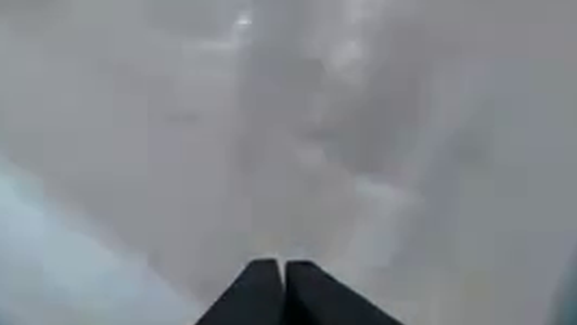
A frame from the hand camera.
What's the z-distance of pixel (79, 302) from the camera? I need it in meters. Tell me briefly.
Pixel (79, 302) lies at roughly 0.182 m from the camera.
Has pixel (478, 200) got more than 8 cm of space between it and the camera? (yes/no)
Yes
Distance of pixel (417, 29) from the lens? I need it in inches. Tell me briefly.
Pixel (417, 29) has a depth from the camera of 8.2 in.
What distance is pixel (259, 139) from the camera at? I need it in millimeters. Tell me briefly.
Pixel (259, 139) sits 197 mm from the camera.
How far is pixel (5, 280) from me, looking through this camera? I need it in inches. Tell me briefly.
Pixel (5, 280) is at a depth of 7.2 in.
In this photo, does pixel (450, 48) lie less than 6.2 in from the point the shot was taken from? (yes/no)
No
